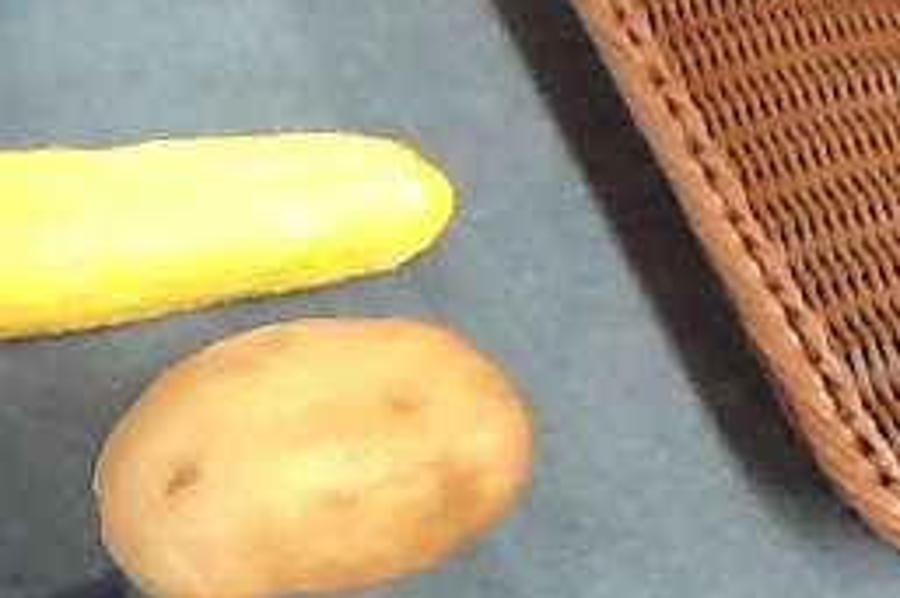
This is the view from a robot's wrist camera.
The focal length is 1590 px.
Query: Distance of the potato located at column 313, row 463 from the lens?
Options: 0.502 m | 0.213 m | 0.327 m
Result: 0.327 m
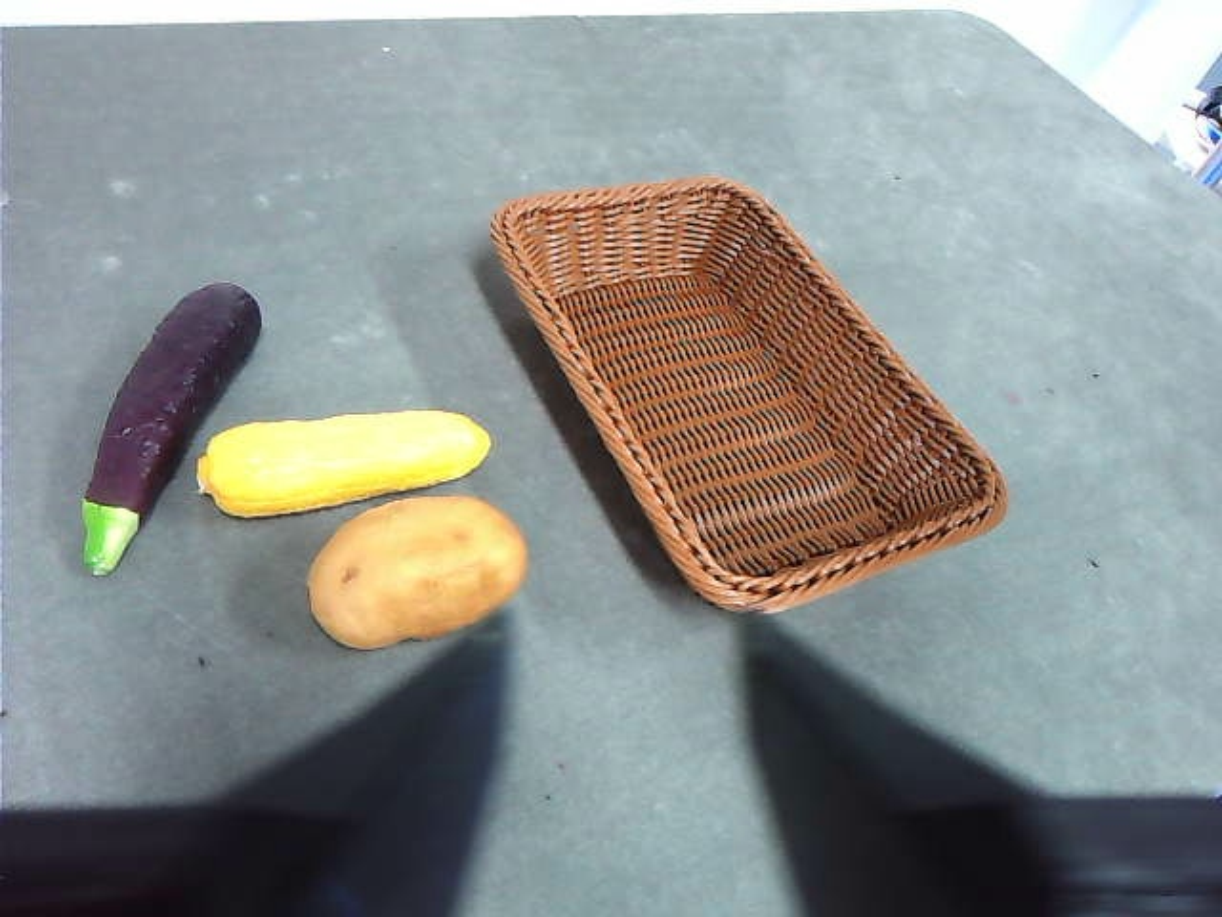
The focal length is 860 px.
Query: Distance of the corn located at column 346, row 463 from the lens?
Options: 0.404 m | 0.584 m
Result: 0.404 m
